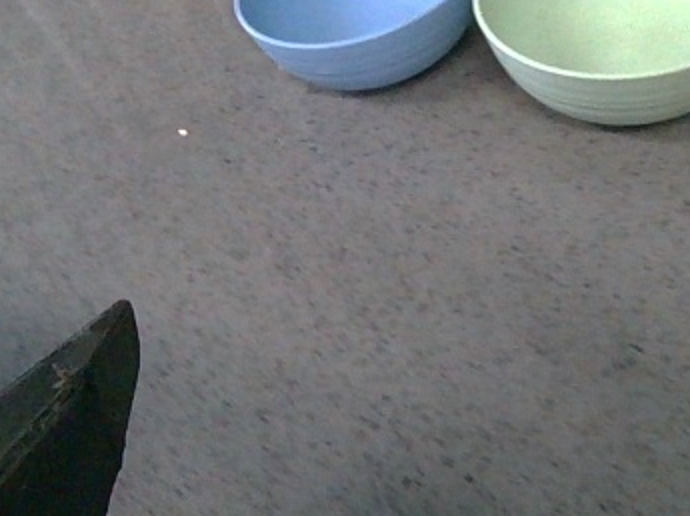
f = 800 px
[INFO] the green bowl at (629, 5) camera distance (centimetres): 39
[INFO] the green bowl at (629, 5) left or right of hand: right
